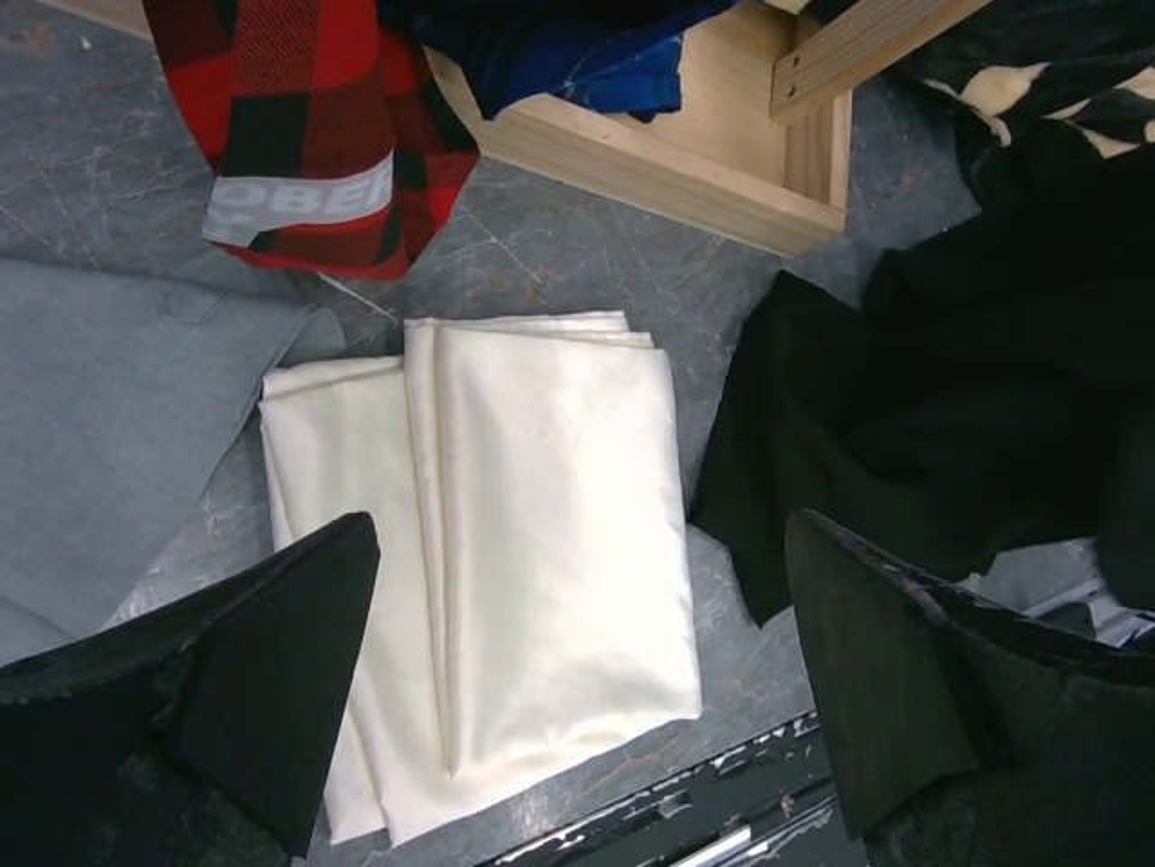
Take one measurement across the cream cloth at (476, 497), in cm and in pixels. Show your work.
Real size ~ 24.6 cm
Endpoints: (457, 324), (511, 794)
Size in pixels = sqrt((511 - 457)**2 + (794 - 324)**2) = 473 px
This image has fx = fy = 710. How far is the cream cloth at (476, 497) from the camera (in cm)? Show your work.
Distance from the camera = focal length * real size / size in pixels = 710 * 24.6 / 473 = 36.9 cm
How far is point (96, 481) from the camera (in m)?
0.306
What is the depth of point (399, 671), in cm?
34.4
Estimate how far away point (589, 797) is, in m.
0.397
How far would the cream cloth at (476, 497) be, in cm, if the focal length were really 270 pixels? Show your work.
Distance from the camera = focal length * real size / size in pixels = 270 * 24.6 / 473 = 14.0 cm
